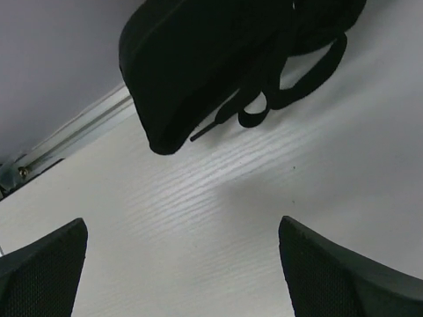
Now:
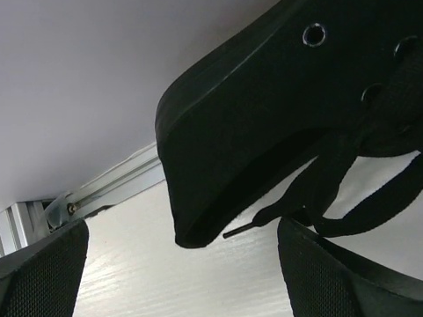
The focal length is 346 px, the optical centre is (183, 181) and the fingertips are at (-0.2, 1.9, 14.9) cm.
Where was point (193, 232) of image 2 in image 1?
[163, 138]
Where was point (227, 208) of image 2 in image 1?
[187, 117]
